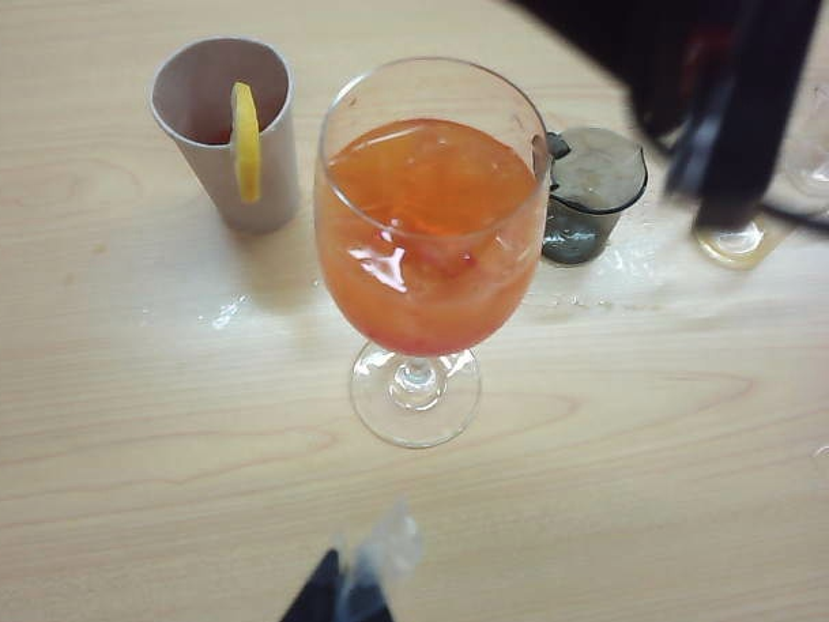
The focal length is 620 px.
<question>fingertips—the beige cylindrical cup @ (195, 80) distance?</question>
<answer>around 31.9cm</answer>
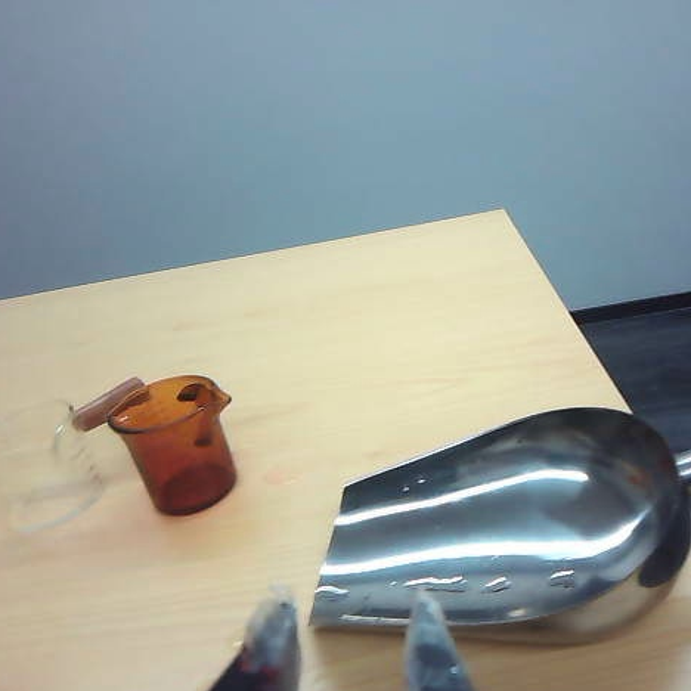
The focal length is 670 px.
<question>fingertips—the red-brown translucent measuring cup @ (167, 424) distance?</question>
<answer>around 29.5cm</answer>
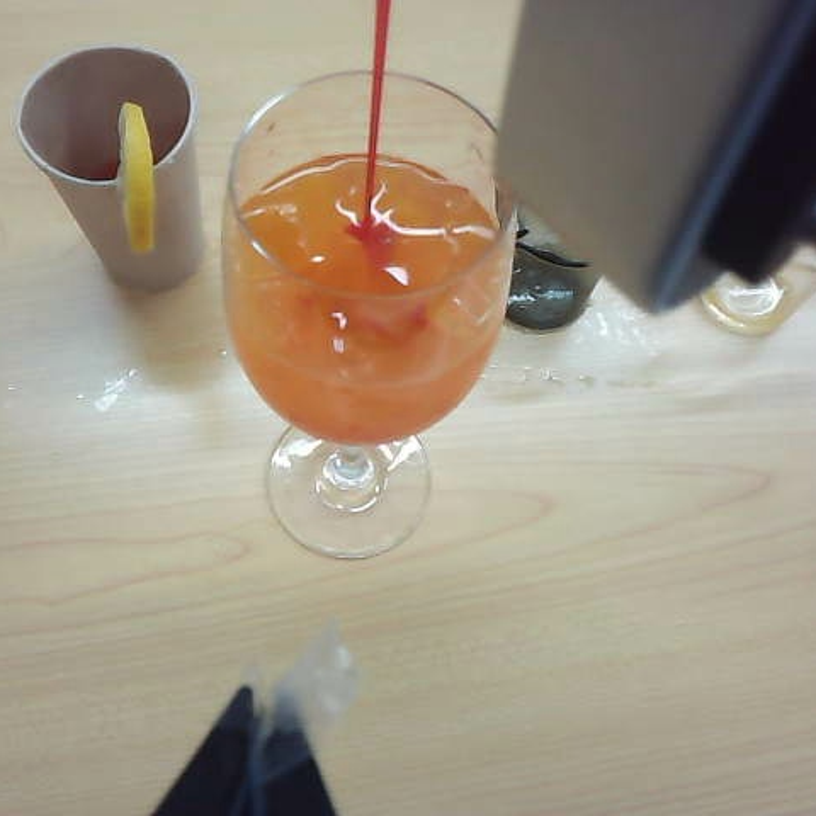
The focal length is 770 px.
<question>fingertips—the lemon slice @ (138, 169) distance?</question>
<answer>around 22.7cm</answer>
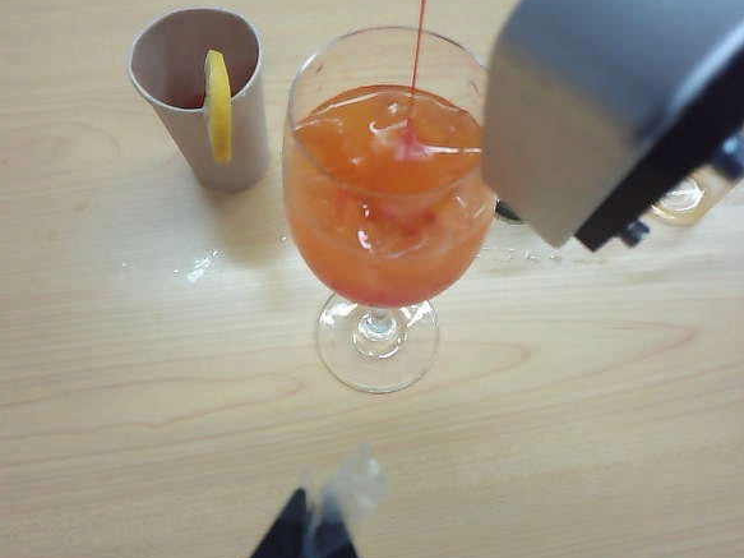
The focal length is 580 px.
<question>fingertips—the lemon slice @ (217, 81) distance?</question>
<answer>around 23.3cm</answer>
